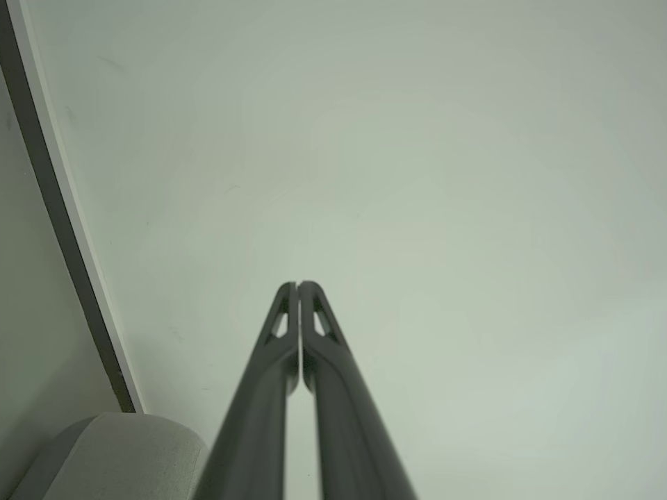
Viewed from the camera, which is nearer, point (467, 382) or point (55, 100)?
point (55, 100)

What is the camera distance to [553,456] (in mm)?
1074

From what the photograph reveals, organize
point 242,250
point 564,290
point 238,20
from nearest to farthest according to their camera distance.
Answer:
point 238,20
point 242,250
point 564,290

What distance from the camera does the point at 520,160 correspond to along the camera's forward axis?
648 millimetres

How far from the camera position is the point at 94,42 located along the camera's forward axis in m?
0.50

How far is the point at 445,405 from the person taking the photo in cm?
93.4

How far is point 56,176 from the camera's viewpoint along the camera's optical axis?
57.0 cm

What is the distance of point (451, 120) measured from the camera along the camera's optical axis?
609mm

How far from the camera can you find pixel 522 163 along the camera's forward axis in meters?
0.65

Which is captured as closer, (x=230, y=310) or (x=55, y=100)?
(x=55, y=100)

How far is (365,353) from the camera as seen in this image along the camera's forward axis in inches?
32.78

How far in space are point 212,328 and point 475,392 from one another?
0.70 meters

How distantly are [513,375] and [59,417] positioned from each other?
3.509 ft

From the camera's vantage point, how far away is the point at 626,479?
3.819 feet

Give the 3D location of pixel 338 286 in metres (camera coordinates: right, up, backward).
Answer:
(0.011, -0.079, -0.742)

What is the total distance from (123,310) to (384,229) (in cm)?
61.5

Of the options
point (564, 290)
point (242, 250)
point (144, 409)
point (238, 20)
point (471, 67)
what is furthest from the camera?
point (144, 409)

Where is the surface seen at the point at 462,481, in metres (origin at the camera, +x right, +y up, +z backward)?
(0.424, -0.761, -1.114)

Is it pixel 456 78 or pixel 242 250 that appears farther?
pixel 242 250

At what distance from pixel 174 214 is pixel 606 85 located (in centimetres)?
78.4

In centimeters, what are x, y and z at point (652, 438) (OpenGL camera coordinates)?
(98.0, -58.0, -107.3)

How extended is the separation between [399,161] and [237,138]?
29.2cm

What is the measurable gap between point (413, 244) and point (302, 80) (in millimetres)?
369
